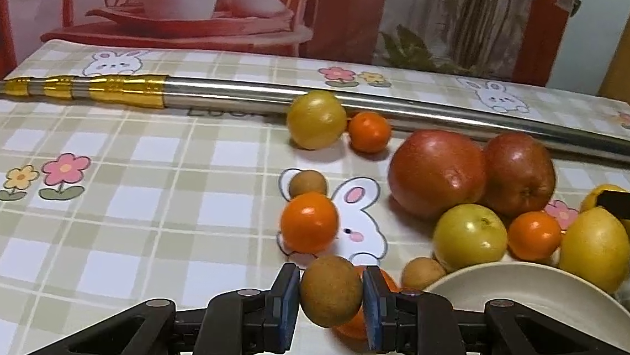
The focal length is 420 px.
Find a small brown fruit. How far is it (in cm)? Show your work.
Position in the image: (331, 290)
Edges: (330, 255), (330, 327)
Size in pixels = 327 − 255 = 72 px
Actual size ≈ 2.6 cm
Depth = focal length × actual size ÷ size in pixels = 420 × 2.6 ÷ 72 = 15.2 cm
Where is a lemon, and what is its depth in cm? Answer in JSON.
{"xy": [595, 250], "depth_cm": 22.7}
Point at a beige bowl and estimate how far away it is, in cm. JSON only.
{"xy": [564, 297], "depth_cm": 22.5}
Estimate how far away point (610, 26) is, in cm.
90.9
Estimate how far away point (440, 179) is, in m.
0.264
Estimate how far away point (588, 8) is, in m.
0.877
